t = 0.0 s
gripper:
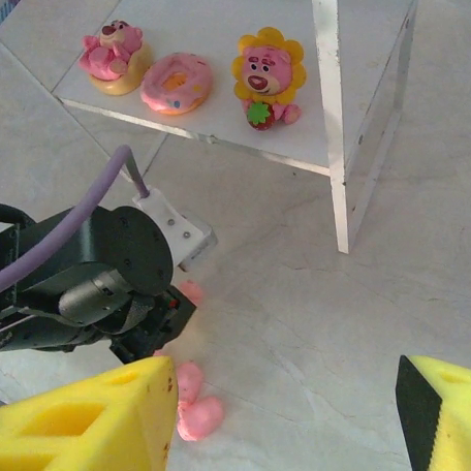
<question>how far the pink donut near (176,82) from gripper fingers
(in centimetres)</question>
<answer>30.6 centimetres.</answer>
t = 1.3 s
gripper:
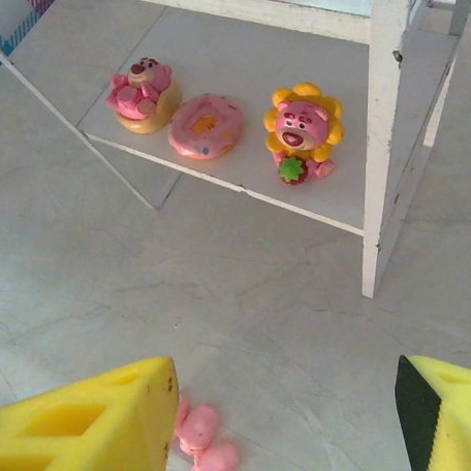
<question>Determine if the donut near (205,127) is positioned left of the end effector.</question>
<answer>Yes.</answer>
